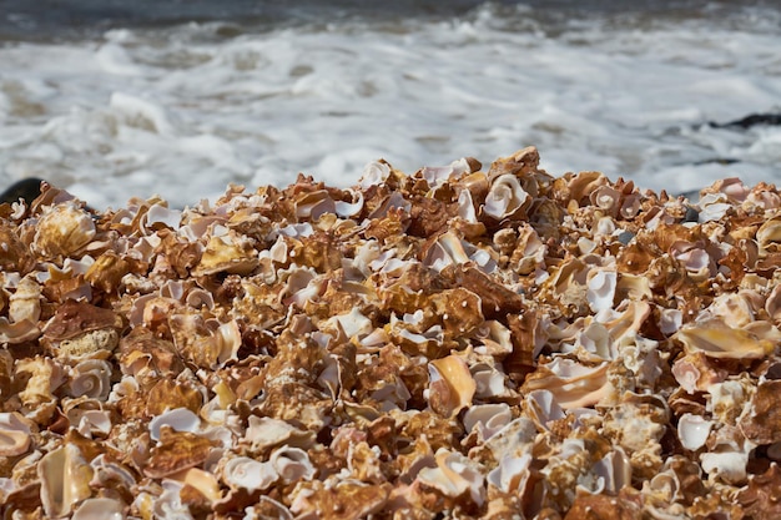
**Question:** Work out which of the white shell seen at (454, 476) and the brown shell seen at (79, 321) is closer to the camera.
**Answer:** white shell

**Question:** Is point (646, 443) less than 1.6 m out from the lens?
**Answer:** yes

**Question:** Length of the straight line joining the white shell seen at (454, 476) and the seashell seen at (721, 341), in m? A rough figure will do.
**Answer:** 0.3

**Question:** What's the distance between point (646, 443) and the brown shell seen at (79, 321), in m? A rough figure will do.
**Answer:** 0.5

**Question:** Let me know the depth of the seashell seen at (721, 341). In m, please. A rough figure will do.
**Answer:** 1.3

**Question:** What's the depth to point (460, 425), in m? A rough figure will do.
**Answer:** 1.3

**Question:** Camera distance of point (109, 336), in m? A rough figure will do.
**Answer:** 1.4

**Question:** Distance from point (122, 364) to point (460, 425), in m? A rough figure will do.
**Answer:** 0.3

